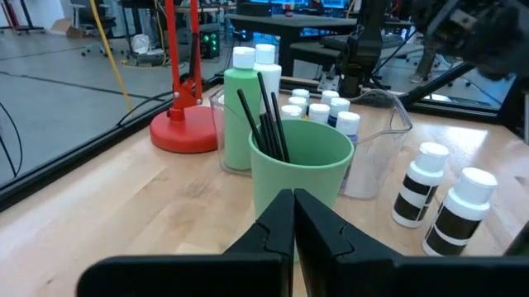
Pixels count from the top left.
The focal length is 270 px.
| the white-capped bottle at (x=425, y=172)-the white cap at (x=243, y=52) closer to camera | The white-capped bottle |
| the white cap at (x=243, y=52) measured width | 2.6 cm |
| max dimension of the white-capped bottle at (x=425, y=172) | 10.2 cm |
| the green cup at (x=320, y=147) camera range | 25.6 cm |
